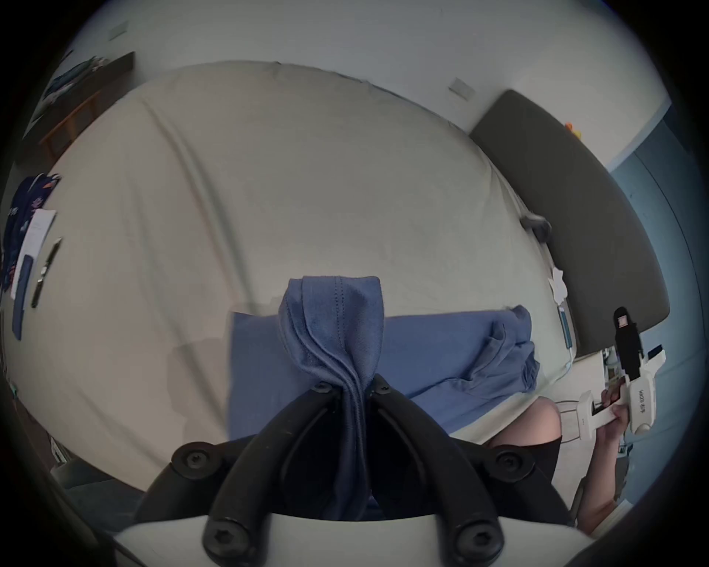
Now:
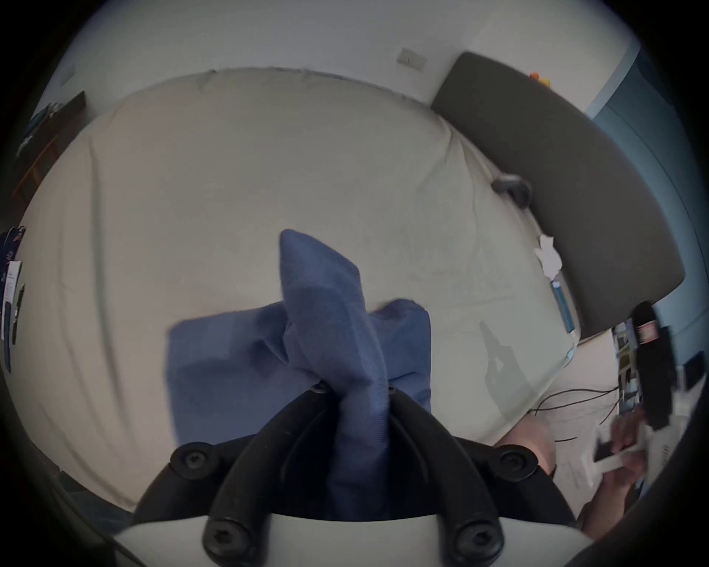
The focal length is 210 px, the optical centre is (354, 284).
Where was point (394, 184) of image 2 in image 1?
[461, 218]
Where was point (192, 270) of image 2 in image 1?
[344, 265]
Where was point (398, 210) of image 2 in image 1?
[467, 241]
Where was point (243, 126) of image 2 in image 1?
[341, 138]
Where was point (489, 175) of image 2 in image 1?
[519, 212]
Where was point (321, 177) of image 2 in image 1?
[418, 205]
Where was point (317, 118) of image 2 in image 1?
[397, 143]
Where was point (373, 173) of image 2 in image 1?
[448, 207]
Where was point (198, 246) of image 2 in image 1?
[344, 245]
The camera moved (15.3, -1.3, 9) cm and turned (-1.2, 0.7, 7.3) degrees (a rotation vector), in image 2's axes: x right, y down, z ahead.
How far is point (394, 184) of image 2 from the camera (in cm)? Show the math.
Match in image 1: (461, 218)
Lens distortion: too large to triangulate
Depth ≈ 35.0 cm
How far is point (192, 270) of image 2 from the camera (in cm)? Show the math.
Match in image 1: (344, 265)
Lens distortion: too large to triangulate
Depth ≈ 18.1 cm
